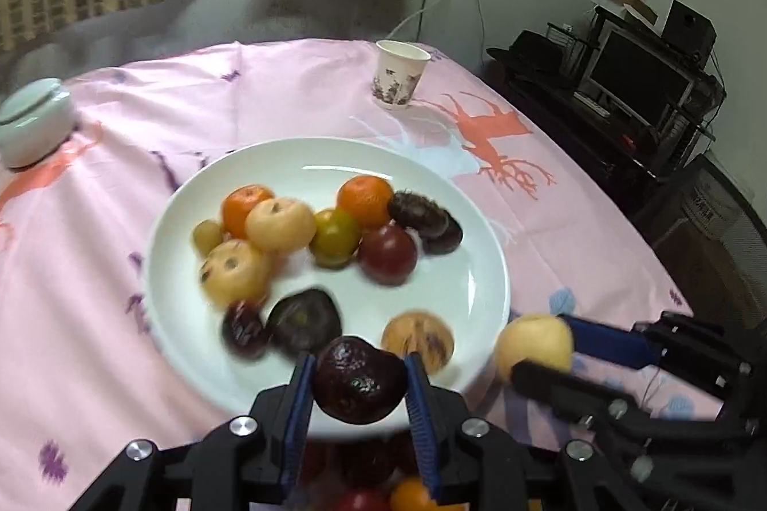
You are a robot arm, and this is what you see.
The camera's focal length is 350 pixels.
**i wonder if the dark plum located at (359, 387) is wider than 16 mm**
yep

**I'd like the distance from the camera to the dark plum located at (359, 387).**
107 mm

